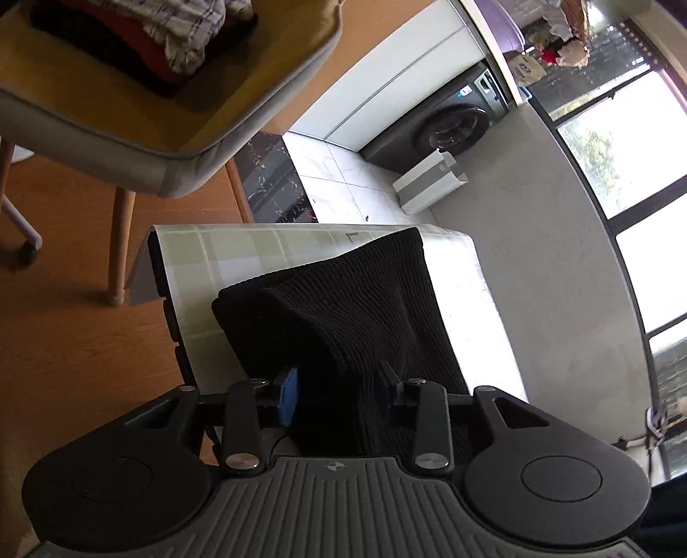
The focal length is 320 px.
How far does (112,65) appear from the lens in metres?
0.225

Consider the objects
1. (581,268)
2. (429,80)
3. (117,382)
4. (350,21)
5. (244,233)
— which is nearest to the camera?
(244,233)

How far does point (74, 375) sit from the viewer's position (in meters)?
0.451

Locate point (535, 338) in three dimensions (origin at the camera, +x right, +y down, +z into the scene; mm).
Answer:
(1239, 266, 1739)

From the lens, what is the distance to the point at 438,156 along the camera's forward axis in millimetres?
1599

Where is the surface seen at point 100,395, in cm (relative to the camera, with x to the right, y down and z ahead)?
(-45.0, 19.0, 47.6)

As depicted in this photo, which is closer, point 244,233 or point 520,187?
point 244,233

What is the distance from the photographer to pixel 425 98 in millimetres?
1367

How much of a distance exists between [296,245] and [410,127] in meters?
1.581

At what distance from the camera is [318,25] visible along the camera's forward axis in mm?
234

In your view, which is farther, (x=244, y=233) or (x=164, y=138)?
(x=164, y=138)

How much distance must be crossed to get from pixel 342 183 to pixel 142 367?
1152 millimetres

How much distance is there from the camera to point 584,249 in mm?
1479

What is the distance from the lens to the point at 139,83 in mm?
248

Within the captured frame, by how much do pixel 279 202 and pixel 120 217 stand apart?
686 mm

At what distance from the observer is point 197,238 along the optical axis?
175 mm

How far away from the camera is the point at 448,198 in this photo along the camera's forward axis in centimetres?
200.5

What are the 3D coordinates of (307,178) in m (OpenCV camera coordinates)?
(-0.117, -0.471, 1.233)

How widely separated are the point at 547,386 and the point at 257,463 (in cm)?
220.5

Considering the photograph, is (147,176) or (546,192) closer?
(147,176)

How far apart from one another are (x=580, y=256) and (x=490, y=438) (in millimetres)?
2020

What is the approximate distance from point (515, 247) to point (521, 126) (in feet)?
2.620

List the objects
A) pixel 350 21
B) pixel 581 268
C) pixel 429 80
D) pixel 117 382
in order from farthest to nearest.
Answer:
pixel 581 268 → pixel 429 80 → pixel 350 21 → pixel 117 382
